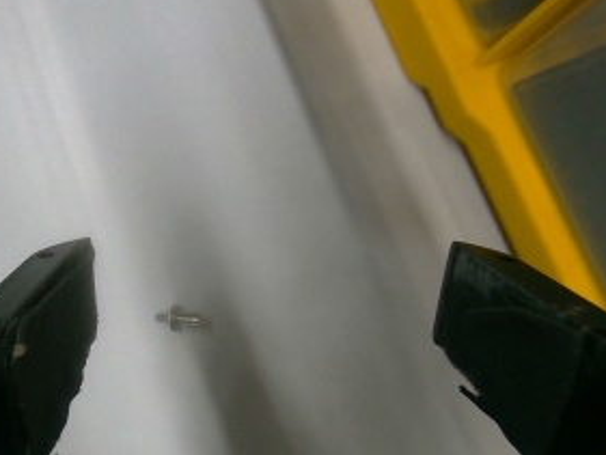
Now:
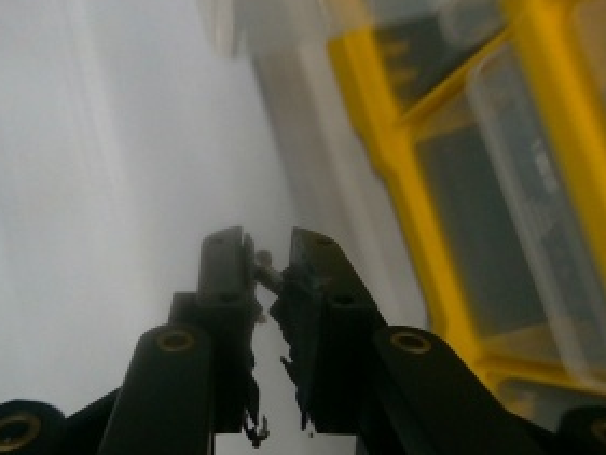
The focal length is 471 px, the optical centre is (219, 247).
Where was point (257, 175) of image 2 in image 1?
[284, 155]
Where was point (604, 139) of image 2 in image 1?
out of view
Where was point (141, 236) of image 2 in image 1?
[128, 255]
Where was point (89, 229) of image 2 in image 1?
hidden
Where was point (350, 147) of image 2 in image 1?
[407, 105]
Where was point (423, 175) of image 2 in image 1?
[528, 130]
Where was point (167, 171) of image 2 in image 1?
[157, 161]
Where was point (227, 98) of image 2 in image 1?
[231, 53]
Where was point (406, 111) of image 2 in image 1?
[494, 42]
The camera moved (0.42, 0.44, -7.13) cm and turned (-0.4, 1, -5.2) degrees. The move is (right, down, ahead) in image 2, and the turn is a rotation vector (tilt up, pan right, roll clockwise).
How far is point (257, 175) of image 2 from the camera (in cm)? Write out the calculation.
Match in image 1: (284, 155)
Lens distortion: small
Corrected for the turn = (284, 155) rotated by (0.4, -1, 5.2) degrees = (284, 158)
Parallax in x = 284 − 257 = 27 px
Pixels from centre = 284 − 219 = 65 px
Depth = (focal length × move right − pixels from centre × move ahead) ÷ parallax = (471 × 0.42 − 65 × (-7.13)) ÷ 27 = (197.82 − (-463.45)) ÷ 27 = 661.27 ÷ 27 = 24.5 cm
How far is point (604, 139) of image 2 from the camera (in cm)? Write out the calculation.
Match in image 1: out of view, so can't triangulate
Depth by eye ≈ 13.6 cm
